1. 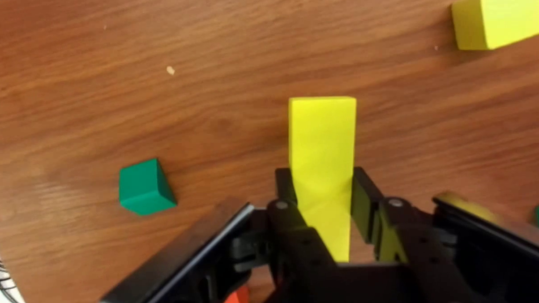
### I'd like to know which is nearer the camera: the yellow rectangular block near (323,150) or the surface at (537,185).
the yellow rectangular block near (323,150)

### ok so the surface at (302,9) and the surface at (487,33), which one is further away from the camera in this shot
the surface at (302,9)

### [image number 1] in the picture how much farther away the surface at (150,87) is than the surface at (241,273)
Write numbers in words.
eleven centimetres

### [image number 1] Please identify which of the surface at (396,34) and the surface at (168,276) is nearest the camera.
the surface at (168,276)

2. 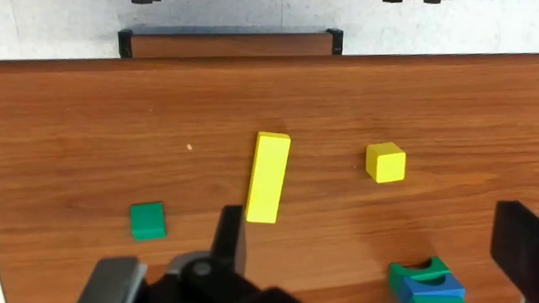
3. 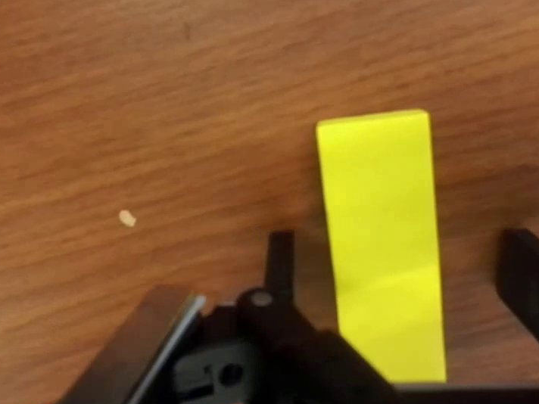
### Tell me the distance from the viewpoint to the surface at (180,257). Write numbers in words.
eighteen centimetres

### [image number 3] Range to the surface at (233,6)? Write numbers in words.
sixteen centimetres

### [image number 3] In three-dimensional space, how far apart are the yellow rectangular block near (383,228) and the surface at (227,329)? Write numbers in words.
six centimetres

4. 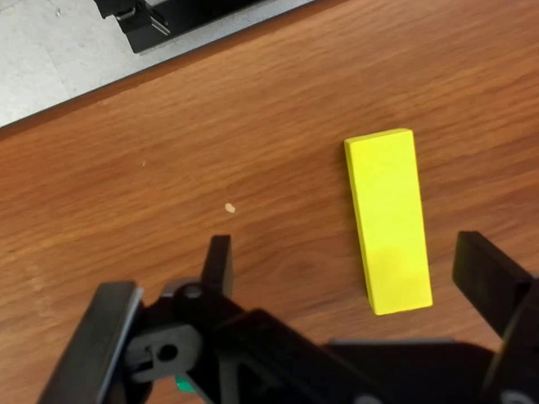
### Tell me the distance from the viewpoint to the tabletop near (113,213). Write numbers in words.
twenty-two centimetres

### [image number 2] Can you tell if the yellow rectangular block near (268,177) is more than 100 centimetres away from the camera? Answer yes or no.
no

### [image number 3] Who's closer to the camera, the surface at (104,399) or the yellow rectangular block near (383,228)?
the surface at (104,399)

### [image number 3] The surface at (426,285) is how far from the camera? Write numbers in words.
sixteen centimetres

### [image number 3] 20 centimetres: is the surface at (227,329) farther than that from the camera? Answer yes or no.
no

